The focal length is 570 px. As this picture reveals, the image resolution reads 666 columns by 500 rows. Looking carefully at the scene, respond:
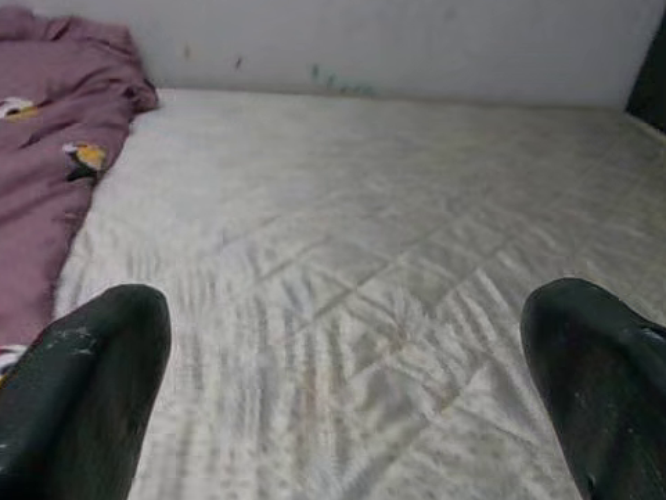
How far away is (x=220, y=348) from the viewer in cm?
59.7

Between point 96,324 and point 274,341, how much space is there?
0.55 m

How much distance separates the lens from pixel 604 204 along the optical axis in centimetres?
100.5

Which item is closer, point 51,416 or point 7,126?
point 51,416

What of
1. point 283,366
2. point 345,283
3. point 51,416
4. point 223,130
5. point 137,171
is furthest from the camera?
point 223,130

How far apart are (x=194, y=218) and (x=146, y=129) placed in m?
0.34

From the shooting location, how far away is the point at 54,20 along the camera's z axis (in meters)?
1.16

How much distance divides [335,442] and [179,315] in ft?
0.78

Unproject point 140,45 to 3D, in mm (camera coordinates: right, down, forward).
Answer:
(-422, -448, 1235)

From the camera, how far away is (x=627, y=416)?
72mm

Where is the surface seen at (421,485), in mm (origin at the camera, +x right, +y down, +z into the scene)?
(77, 205, 483)

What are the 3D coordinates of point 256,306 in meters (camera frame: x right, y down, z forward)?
(-0.091, 0.067, 0.661)

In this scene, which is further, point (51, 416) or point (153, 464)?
point (153, 464)

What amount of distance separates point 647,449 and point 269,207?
0.81 m

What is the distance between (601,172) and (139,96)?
91.8 cm

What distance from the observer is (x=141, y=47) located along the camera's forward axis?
1.24m

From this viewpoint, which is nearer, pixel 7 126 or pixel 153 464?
pixel 153 464

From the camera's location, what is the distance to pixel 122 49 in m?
1.17

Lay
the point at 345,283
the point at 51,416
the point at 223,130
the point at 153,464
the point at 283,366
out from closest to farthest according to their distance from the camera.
the point at 51,416, the point at 153,464, the point at 283,366, the point at 345,283, the point at 223,130

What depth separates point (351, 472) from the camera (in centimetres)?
48.6

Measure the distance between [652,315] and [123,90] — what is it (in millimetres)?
967

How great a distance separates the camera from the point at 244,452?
19.34 inches

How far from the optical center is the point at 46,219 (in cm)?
73.5
